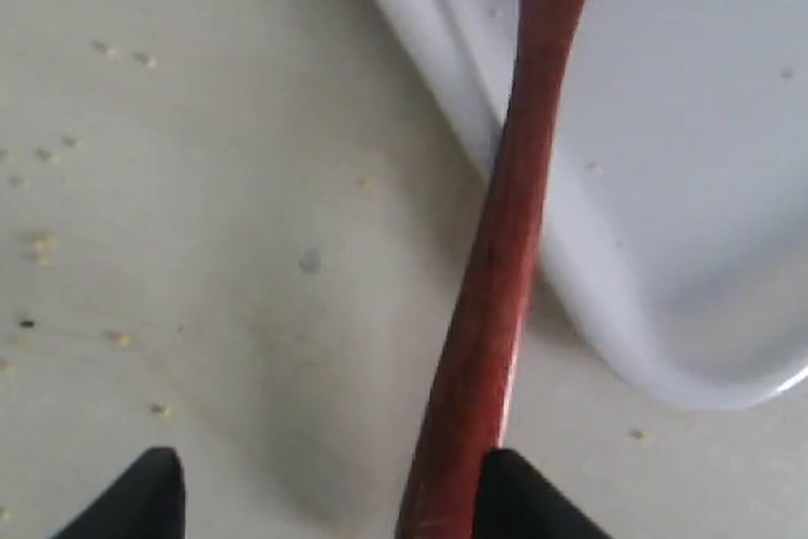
> how far is the wooden spoon away from the gripper tips
~2.7cm.
